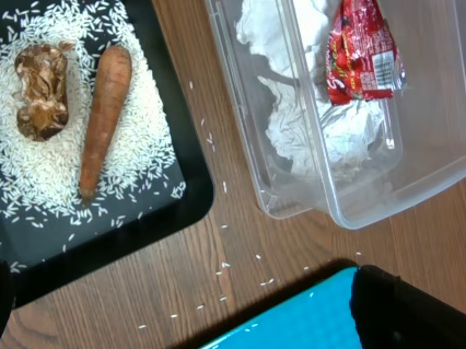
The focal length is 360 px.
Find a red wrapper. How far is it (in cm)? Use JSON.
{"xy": [361, 53], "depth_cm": 33.2}
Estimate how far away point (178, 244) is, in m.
0.324
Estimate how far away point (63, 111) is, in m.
0.259
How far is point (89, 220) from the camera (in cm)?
29.2
